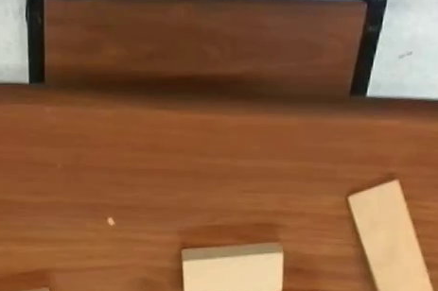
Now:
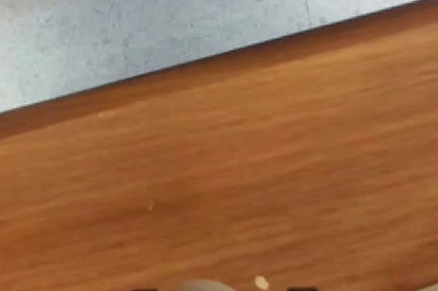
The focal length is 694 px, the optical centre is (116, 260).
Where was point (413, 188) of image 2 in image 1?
[207, 195]
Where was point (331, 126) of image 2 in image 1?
[171, 150]
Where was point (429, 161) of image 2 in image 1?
[218, 183]
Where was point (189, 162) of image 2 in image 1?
[87, 146]
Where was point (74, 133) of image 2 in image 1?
[25, 112]
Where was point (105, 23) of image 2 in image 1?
out of view
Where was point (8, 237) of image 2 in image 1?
out of view
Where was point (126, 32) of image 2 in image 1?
out of view
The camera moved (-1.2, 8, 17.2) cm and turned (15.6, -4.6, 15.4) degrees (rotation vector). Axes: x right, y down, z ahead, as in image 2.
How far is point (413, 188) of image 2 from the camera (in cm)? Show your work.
Same point in image 1: (207, 195)
Lens distortion: small
Without the rotation = (207, 195) rotated by (-15.6, 4.6, -15.4) degrees = (270, 353)
Disparity in y = 353 - 188 = 165 px
Pixels from centre = 353 - 260 = 93 px
Depth = (focal length * move down - pixels from centre * move ahead) / disparity = (694 * 8 - 93 * 17.2) / 165 = (5552 - 1599.6) / 165 = 3952.4 / 165 = 24.0 cm
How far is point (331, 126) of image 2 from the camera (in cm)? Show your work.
Same point in image 1: (171, 150)
Lens distortion: small
Without the rotation = (171, 150) rotated by (-15.6, 4.6, -15.4) degrees = (221, 320)
Disparity in y = 320 - 126 = 194 px
Pixels from centre = 320 - 260 = 60 px
Depth = (focal length * move down - pixels from centre * move ahead) / disparity = (694 * 8 - 60 * 17.2) / 194 = (5552 - 1032) / 194 = 4520 / 194 = 23.3 cm
